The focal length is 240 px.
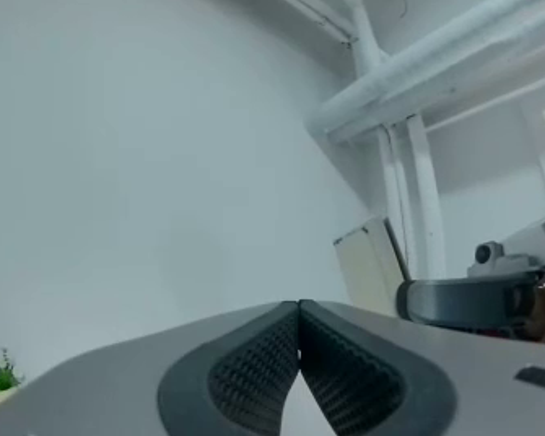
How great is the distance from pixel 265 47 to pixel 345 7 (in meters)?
0.686

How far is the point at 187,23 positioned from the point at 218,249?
115.5cm

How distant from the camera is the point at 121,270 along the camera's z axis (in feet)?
2.608

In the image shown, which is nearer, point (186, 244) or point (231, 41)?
point (186, 244)

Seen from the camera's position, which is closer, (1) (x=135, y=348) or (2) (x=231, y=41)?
(1) (x=135, y=348)

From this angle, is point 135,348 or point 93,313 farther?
point 93,313

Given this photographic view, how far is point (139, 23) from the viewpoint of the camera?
2.932 ft

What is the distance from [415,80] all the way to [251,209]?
975mm

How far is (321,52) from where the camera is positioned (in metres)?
1.614

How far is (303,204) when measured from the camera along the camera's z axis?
128.8 centimetres

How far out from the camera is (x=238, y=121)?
3.742 ft

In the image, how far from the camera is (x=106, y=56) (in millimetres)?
813

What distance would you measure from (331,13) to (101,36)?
131.6 centimetres

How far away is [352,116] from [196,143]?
2.821 ft

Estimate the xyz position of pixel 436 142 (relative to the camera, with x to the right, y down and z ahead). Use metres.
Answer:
(0.947, -0.428, 1.187)

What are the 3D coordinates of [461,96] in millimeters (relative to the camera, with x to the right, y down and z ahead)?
(1037, -661, 1023)

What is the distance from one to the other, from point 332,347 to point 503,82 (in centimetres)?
158.2

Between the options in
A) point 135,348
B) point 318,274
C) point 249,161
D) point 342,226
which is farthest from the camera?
point 342,226

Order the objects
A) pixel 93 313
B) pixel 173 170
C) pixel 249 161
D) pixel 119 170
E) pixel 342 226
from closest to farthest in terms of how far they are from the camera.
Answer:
pixel 93 313 < pixel 119 170 < pixel 173 170 < pixel 249 161 < pixel 342 226

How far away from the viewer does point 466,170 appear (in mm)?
1070

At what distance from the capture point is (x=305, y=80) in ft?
4.781

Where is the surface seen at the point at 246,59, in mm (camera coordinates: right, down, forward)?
(-164, -885, 1216)

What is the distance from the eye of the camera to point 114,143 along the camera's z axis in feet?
2.707
